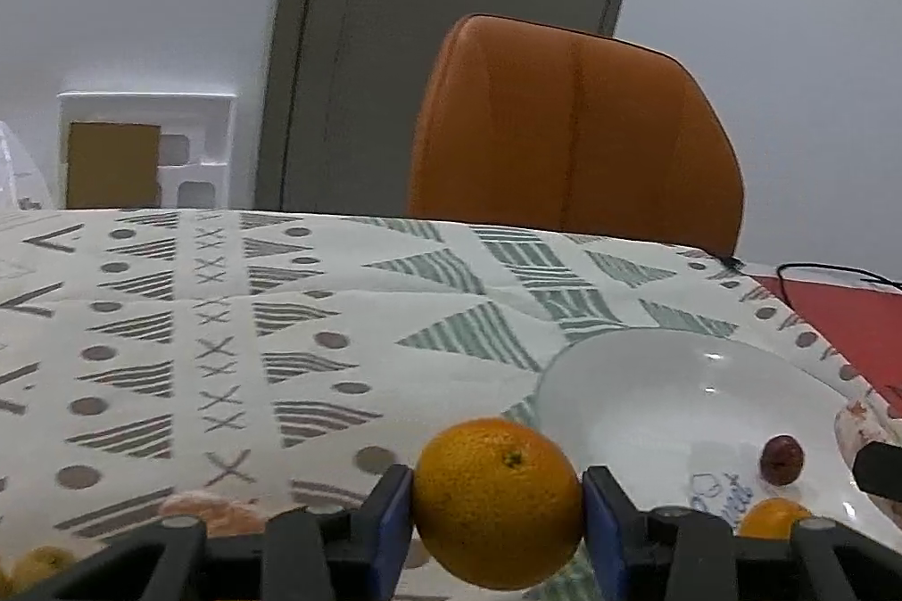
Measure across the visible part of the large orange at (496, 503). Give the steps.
True span ≈ 3.8 cm
Opposite edges: (490, 419), (504, 589)
Span in the image = √((504 - 490)² + (589 - 419)²) = 171 px
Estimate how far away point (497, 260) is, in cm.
48.1
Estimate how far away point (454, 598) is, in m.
0.227
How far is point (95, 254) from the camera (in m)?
0.367
